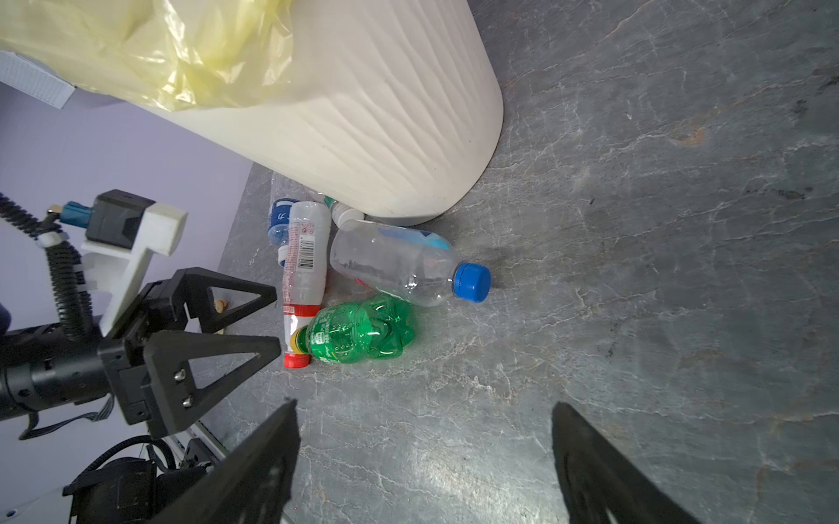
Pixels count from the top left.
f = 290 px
Which way along the left-right axis of the frame is the hand from the blue cap @ column 473, row 279? Answer in JSON.
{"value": "left"}
Along the horizontal axis, is the barcode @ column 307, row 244 to the left of the gripper? Answer in JSON.
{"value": true}
The blue cap @ column 473, row 279 doesn't move, so does the barcode have to travel farther from the camera or closer to the camera to get to it? Answer in JSON.
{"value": "closer"}
Compared with the red cap @ column 295, row 361, is the blue cap @ column 473, row 279 farther from the camera or closer to it? Answer in JSON.
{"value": "closer"}
